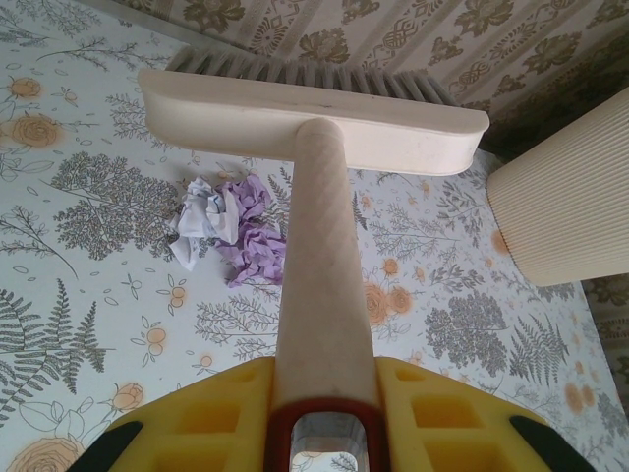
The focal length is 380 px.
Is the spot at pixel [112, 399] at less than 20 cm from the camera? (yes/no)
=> no
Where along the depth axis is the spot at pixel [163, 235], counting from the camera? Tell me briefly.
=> 31.6 cm from the camera.
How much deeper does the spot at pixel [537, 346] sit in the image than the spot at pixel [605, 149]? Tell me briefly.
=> About 7.6 cm further away.
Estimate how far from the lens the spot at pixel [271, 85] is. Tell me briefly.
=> Somewhere near 15.7 cm.
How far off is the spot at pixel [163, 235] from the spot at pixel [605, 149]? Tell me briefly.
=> About 50.6 cm apart.
